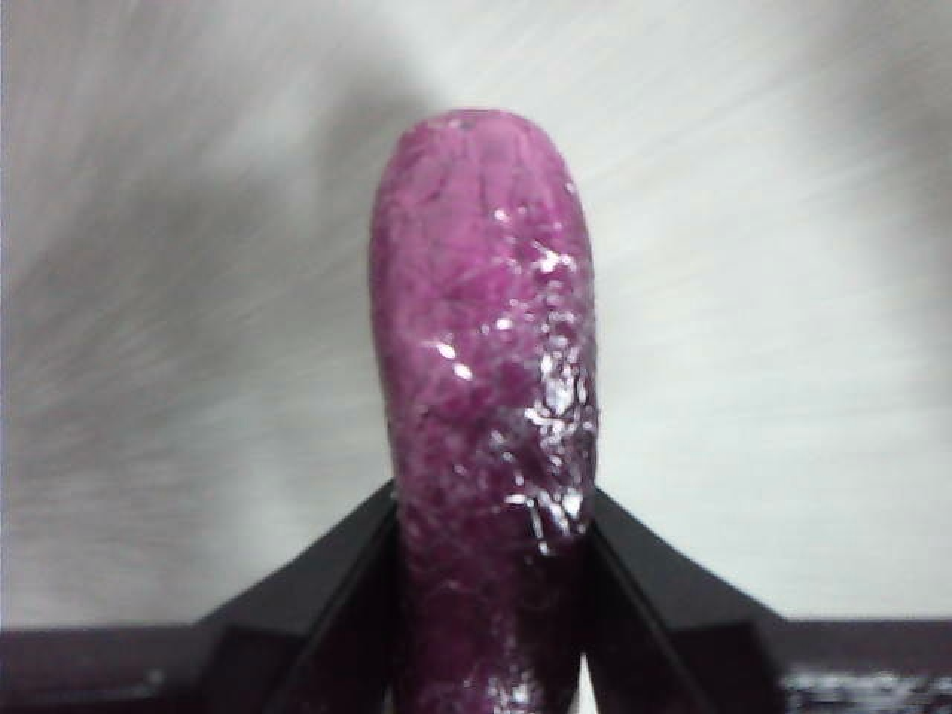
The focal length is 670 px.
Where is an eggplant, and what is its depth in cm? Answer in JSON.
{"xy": [485, 402], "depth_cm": 8.9}
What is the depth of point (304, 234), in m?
0.176
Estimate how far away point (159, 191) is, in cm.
16.9
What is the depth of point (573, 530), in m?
0.097
